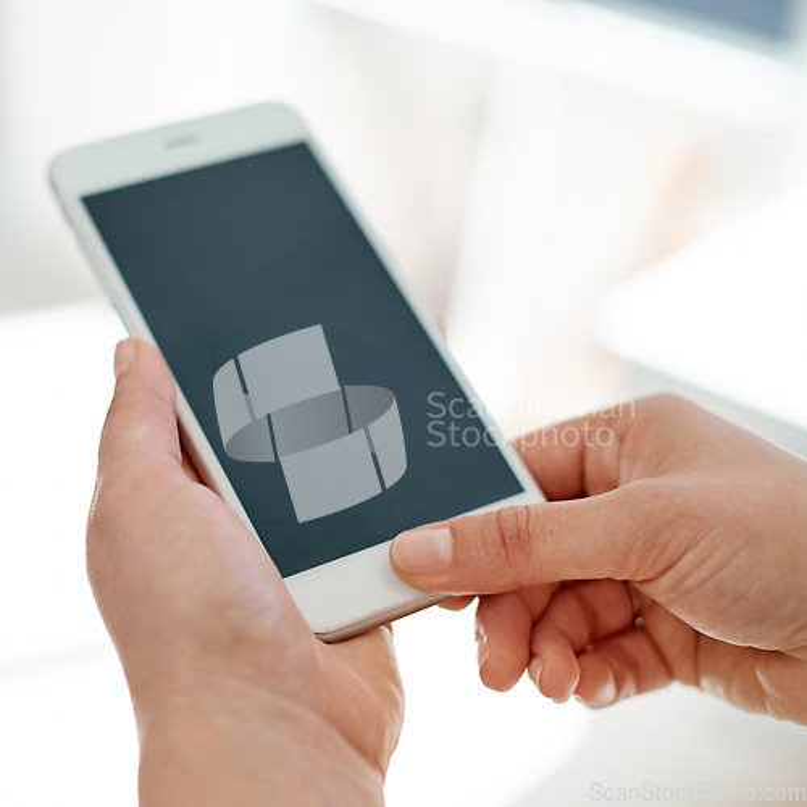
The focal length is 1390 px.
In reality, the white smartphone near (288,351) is three inches wide.
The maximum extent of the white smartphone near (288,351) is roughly six inches.
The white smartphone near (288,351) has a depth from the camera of fourteen inches.
